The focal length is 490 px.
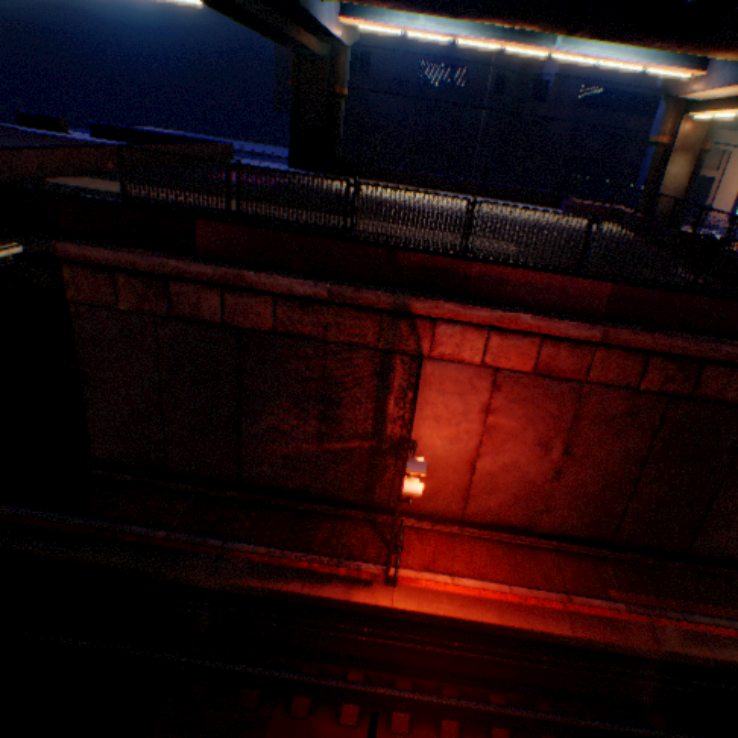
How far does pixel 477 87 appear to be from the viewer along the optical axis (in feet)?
118

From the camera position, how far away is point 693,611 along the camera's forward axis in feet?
37.0

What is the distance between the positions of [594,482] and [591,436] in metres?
1.37

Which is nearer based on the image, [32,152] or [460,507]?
[460,507]

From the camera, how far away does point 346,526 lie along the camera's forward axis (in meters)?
13.0

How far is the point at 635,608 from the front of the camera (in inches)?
443

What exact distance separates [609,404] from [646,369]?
115 centimetres

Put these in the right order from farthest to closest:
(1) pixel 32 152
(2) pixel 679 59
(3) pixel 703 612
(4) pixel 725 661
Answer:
(2) pixel 679 59
(1) pixel 32 152
(3) pixel 703 612
(4) pixel 725 661

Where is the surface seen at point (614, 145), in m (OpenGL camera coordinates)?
(19.86, 18.10, -36.68)

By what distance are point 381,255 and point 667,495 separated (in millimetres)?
9291

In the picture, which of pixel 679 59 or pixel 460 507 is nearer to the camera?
pixel 460 507

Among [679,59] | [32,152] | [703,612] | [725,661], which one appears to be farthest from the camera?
[679,59]

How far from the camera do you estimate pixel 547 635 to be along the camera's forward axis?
10.7 metres

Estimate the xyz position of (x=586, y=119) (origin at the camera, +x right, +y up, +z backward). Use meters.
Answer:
(17.16, 19.63, -35.76)

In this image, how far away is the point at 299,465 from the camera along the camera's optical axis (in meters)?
13.0

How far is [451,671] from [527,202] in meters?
26.6

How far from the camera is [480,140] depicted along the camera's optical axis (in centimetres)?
3792

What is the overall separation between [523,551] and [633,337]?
626 cm

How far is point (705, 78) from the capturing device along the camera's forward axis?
822 inches

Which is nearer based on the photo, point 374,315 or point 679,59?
point 374,315

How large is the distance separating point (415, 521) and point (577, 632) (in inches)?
178

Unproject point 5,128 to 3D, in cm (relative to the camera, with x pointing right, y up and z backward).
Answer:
(-2164, 1452, -3070)

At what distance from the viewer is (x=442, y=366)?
11160 millimetres
